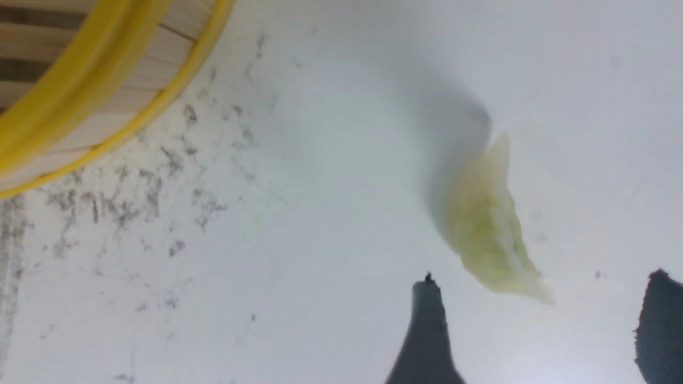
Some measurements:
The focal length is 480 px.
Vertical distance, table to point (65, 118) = 0.061 meters
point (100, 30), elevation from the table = 0.066 meters
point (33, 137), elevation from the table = 0.062 meters
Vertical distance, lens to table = 0.172 meters
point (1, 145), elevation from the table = 0.064 meters
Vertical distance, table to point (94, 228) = 0.000 meters
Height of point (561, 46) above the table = 0.000 meters
